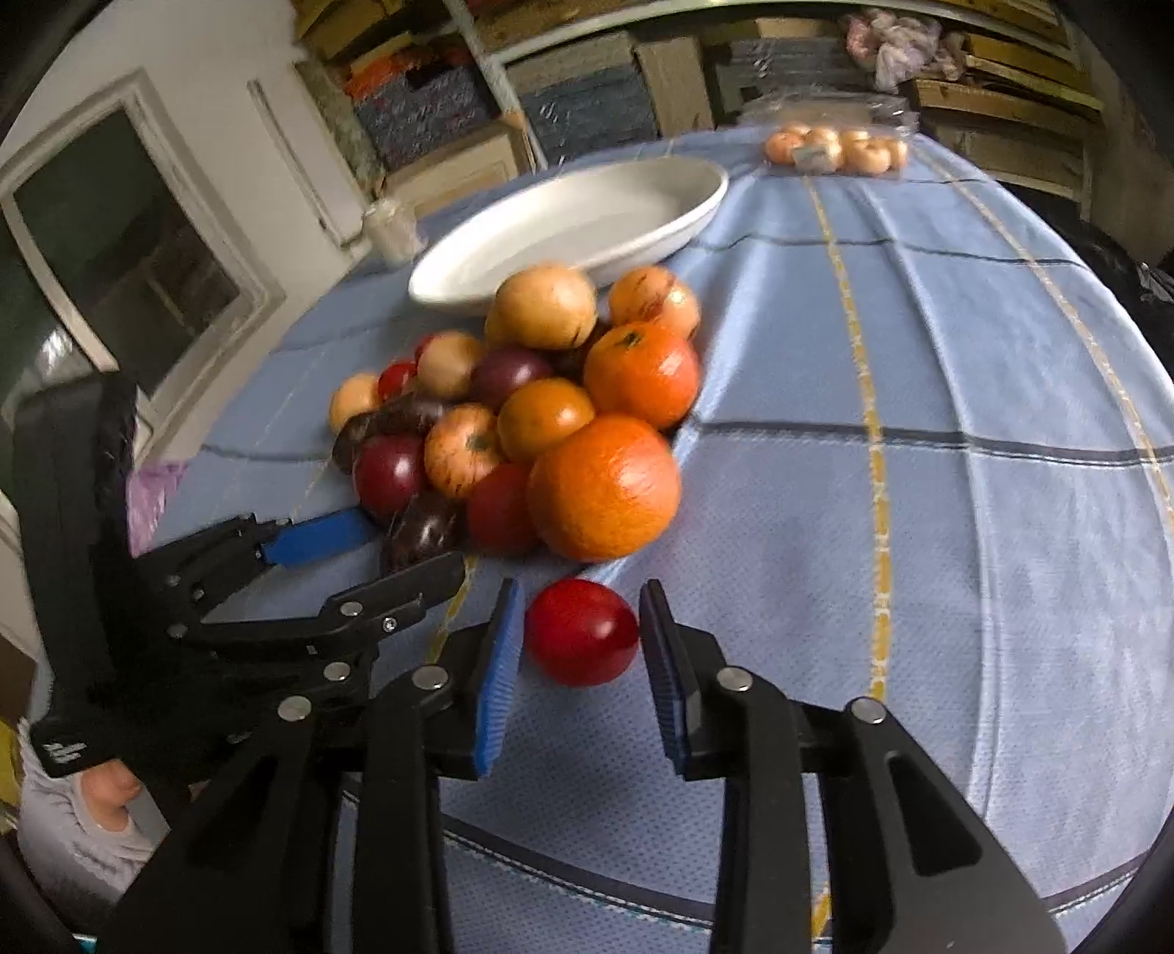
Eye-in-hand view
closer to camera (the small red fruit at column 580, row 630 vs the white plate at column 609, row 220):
The small red fruit
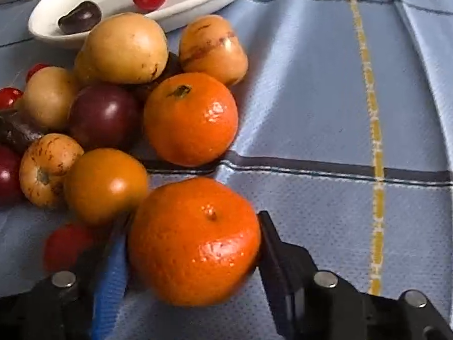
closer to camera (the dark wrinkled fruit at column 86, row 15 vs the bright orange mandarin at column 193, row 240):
The bright orange mandarin
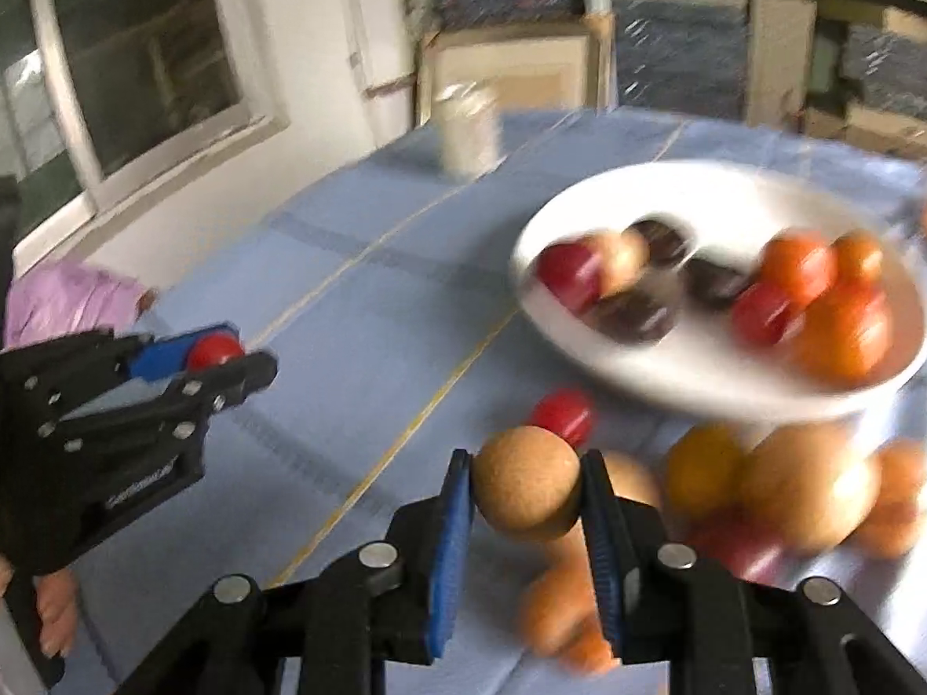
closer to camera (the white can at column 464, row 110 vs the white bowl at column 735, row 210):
The white bowl
